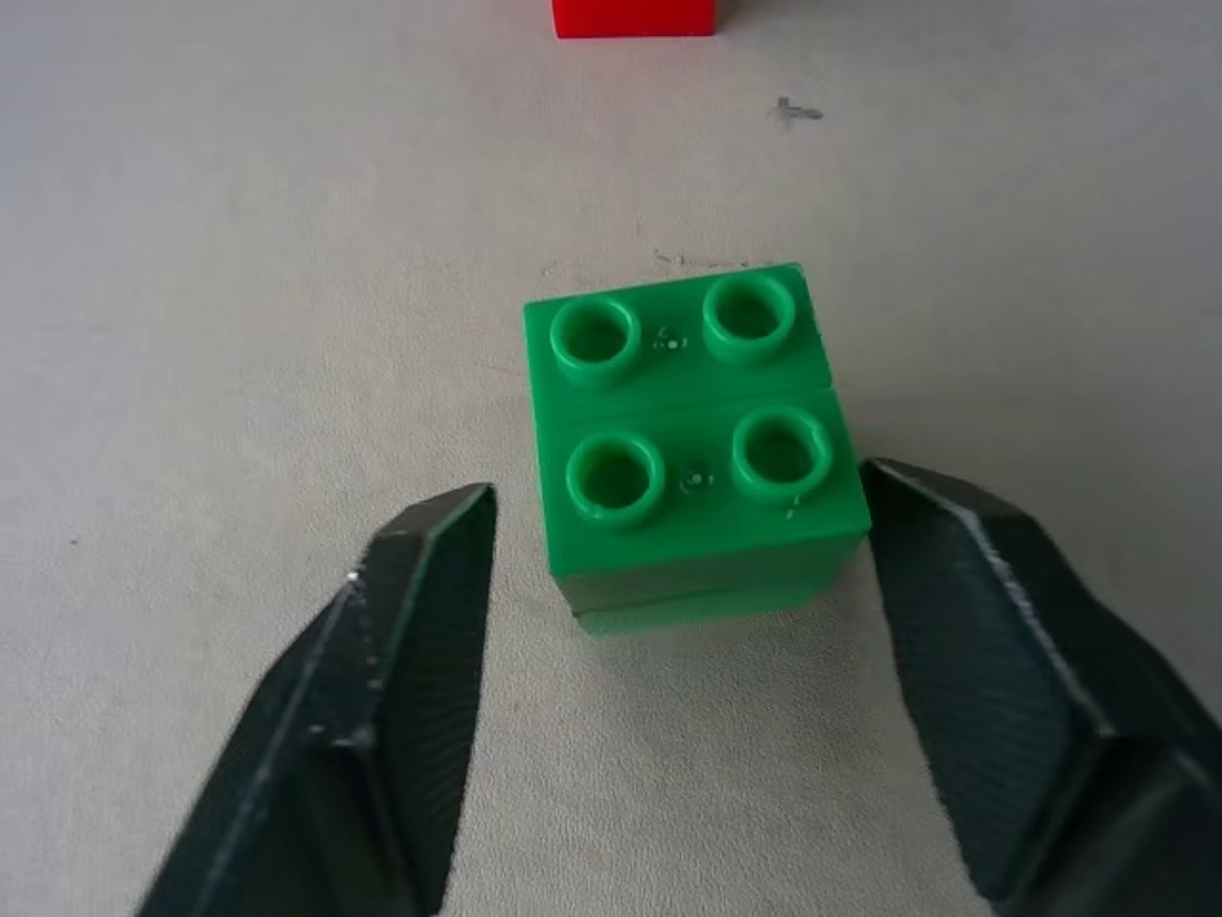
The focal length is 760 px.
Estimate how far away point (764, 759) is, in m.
0.099
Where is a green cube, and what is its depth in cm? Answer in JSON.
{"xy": [688, 446], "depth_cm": 8.2}
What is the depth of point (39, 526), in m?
0.120
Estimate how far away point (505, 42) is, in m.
0.149
